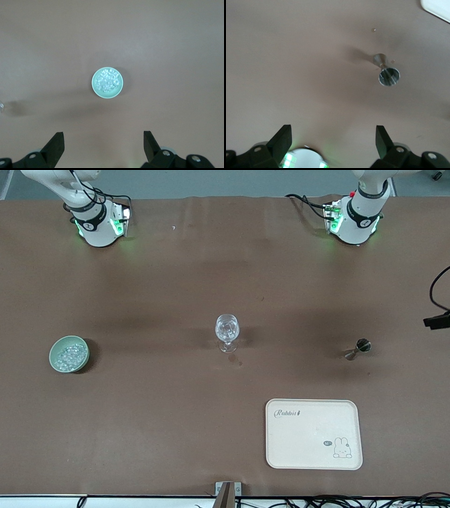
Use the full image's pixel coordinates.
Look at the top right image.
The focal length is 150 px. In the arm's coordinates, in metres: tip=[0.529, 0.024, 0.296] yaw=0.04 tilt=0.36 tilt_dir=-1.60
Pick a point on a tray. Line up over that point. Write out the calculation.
Tray: pixel (443, 3)
Going straight down, the gripper lands at: (341, 56)
Error right in the image: about 0.259 m
Error up in the image: about 0.137 m
Image right, in the arm's axes = (cos(yaw), sin(yaw)) = (cos(0.04), sin(0.04)) = (0.999, 0.040)
Image up, in the arm's axes = (-sin(yaw), cos(yaw)) = (-0.040, 0.999)
Move = error right * image right + error up * image up = 0.259 * (0.999, 0.040) + 0.137 * (-0.040, 0.999) = (0.253, 0.147) m
New position = tip + move = (0.529, 0.024) + (0.253, 0.147) = (0.782, 0.171) m
Length of the move = sqrt(0.253^2 + 0.147^2) = 0.293 m
Lined up before moving (within 0.02 m)? 0.293 >= 0.02, so no
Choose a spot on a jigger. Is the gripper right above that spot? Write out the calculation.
Jigger: pixel (386, 71)
Going straight down, the gripper lands at: (341, 56)
Error right in the image: about 0.109 m
Error up in the image: about -0.005 m
Image right, in the arm's axes = (cos(yaw), sin(yaw)) = (cos(0.04), sin(0.04)) = (0.999, 0.040)
Image up, in the arm's axes = (-sin(yaw), cos(yaw)) = (-0.040, 0.999)
Move = error right * image right + error up * image up = 0.109 * (0.999, 0.040) + (-0.005) * (-0.040, 0.999) = (0.109, -0.001) m
New position = tip + move = (0.529, 0.024) + (0.109, -0.001) = (0.638, 0.023) m
Length of the move = sqrt(0.109^2 + (-0.001)^2) = 0.109 m
Lined up (within 0.02 m)? 0.109 >= 0.02, so no
